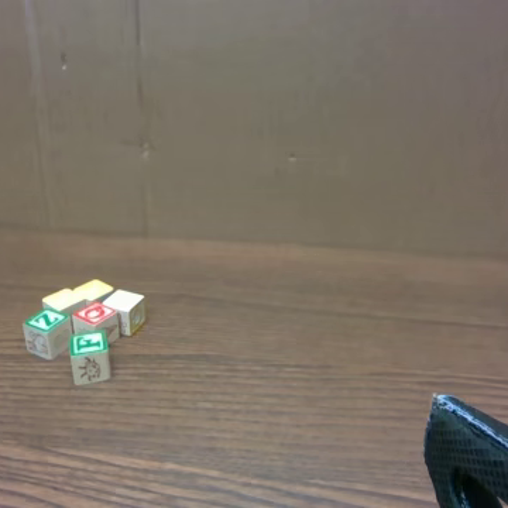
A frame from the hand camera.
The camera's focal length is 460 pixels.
Distance the end effector must still advance to come level with the block at pixel (123, 301)?
1. 0.302 metres 2. 1.312 metres 3. 0.630 metres 4. 2.735 metres
Answer: 1
Exercise: find the lateral displacement from the fingertips to the block at pixel (123, 301).
1. left by 0.076 metres 2. right by 0.076 metres
Answer: 1
